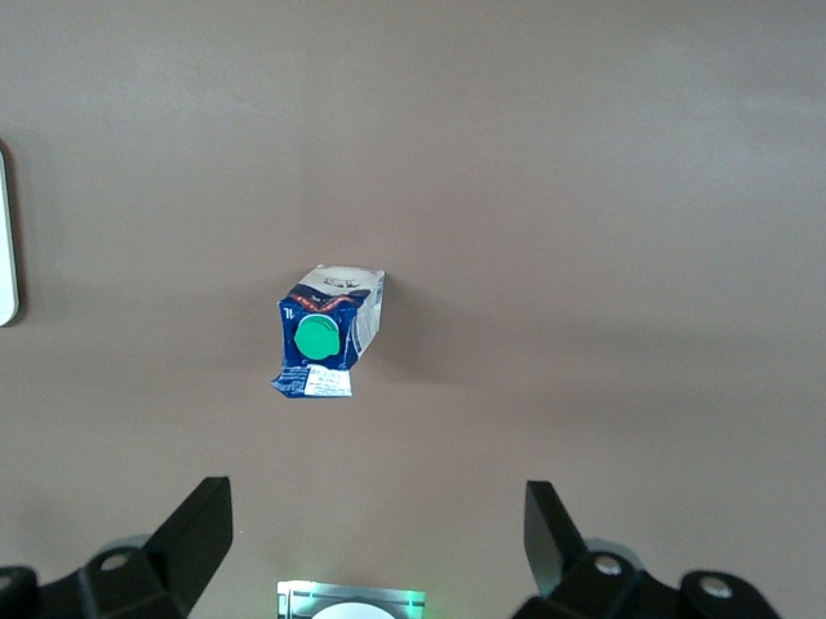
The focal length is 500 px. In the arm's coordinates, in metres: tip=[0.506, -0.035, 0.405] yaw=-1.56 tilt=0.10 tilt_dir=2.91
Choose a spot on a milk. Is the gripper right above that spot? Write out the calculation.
Milk: at (327, 334)
Going straight down, the gripper lands at: (411, 288)
Error right in the picture ≈ -0.058 m
Error up in the picture ≈ -0.001 m
Picture right, in the arm's axes = (cos(yaw), sin(yaw)) = (cos(-1.56), sin(-1.56)) = (0.011, -1.000)
Picture up, in the arm's axes = (-sin(yaw), cos(yaw)) = (1.000, 0.011)
Move = error right × picture right + error up × picture up = -0.058 × (0.011, -1.000) + (-0.001) × (1.000, 0.011) = (-0.002, 0.058) m
Target = tip + move = (0.506, -0.035) + (-0.002, 0.058) = (0.504, 0.023) m
Distance to move = √((-0.002)² + 0.058²) = 0.058 m
Lined up (within 0.02 m)? 0.058 ≥ 0.02, so no
